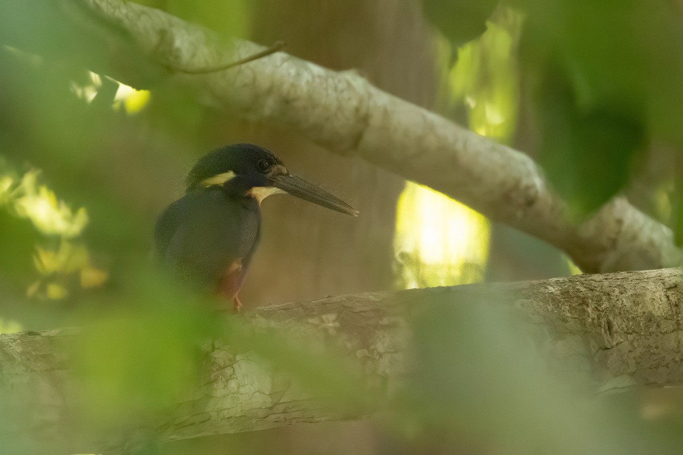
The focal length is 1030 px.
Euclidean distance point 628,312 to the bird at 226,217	36.0 centimetres
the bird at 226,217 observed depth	52.6 centimetres
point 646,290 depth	77.8 centimetres
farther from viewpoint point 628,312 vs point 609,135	point 628,312
